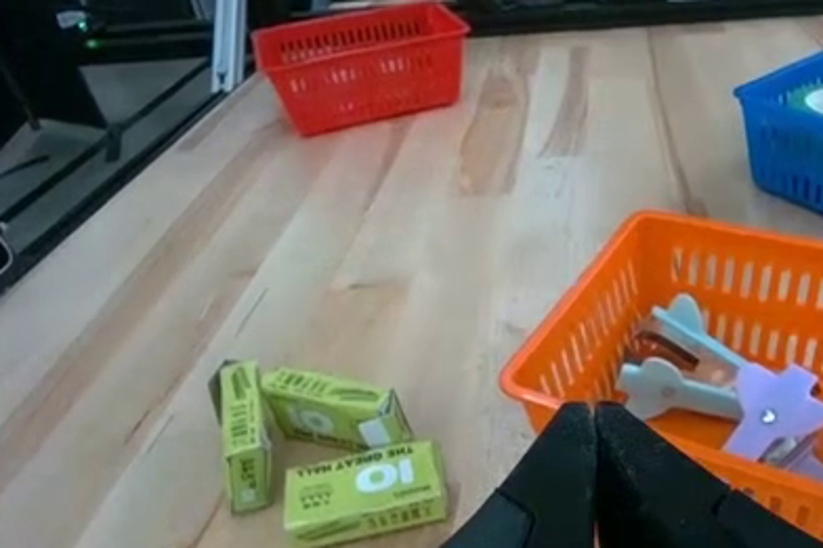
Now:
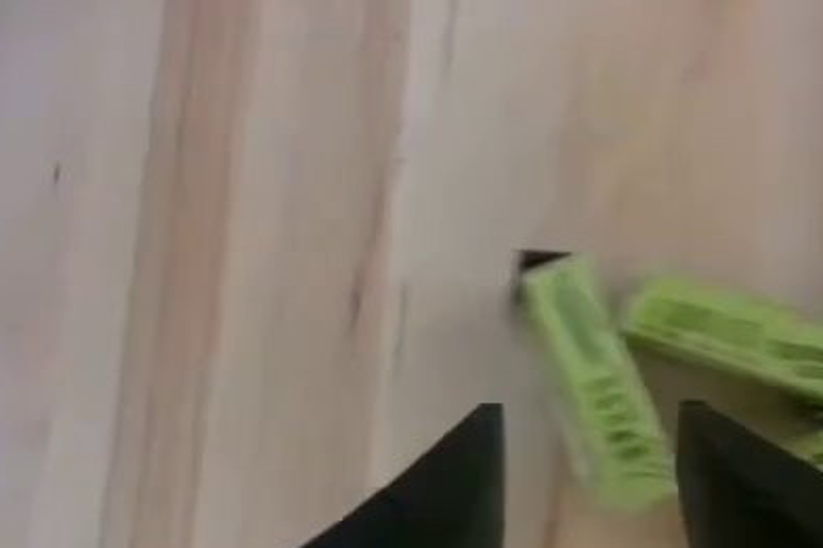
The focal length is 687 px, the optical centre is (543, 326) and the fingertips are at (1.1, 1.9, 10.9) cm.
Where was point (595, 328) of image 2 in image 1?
[245, 386]
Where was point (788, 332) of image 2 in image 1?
[344, 385]
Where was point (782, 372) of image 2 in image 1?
[332, 399]
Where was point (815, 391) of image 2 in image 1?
[347, 407]
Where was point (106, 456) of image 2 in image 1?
out of view
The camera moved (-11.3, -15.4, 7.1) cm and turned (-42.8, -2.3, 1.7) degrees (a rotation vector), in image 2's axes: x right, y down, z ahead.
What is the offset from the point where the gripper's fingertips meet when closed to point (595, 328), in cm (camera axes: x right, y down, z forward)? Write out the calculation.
Match in image 1: (245, 386)
Lens distortion: small
Without the rotation = (245, 386) rotated by (42.8, 2.3, -1.7) degrees = (202, -190)
Parallax in y = -190 - 328 = -518 px
Pixels from centre = -190 - 326 = -516 px
Depth = (focal length * move down - pixels from centre * move ahead) / parallax = (687 * (-15.4) - (-516) * 7.1) / (-518) = (-10579.8 - (-3663.6)) / (-518) = -6916.2 / (-518) = 13.4 cm
Right of the camera = (x - centre x) * depth / focal length = (595 - 543) * 13.4 / 687 = 1.0 cm
Down from the camera = (y - centre y) * depth / focal length = (328 - 326) * 13.4 / 687 = 0.0 cm
From the fingertips = (right, down, depth) - fingertips = (1.0, 0.0, 13.4) - (1.1, 1.9, 10.9) = (-0.1, -1.9, 2.5) cm
If I closed now, would that point be between the fingertips? no
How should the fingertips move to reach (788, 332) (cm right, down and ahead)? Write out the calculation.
Match in image 1: (344, 385)
Lens distortion: small
Without the rotation = (344, 385) rotated by (42.8, 2.3, -1.7) degrees = (321, -197)
Parallax in y = -197 - 332 = -529 px
Pixels from centre = -197 - 326 = -523 px
Depth = (focal length * move down - pixels from centre * move ahead) / parallax = (687 * (-15.4) - (-523) * 7.1) / (-529) = (-10579.8 - (-3713.3)) / (-529) = -6866.5 / (-529) = 13.0 cm
Right of the camera = (x - centre x) * depth / focal length = (788 - 543) * 13.0 / 687 = 4.6 cm
Down from the camera = (y - centre y) * depth / focal length = (332 - 326) * 13.0 / 687 = 0.1 cm
From the fingertips = (right, down, depth) - fingertips = (4.6, 0.1, 13.0) - (1.1, 1.9, 10.9) = (3.5, -1.8, 2.1) cm
If I closed now, would that point be between the fingertips? no
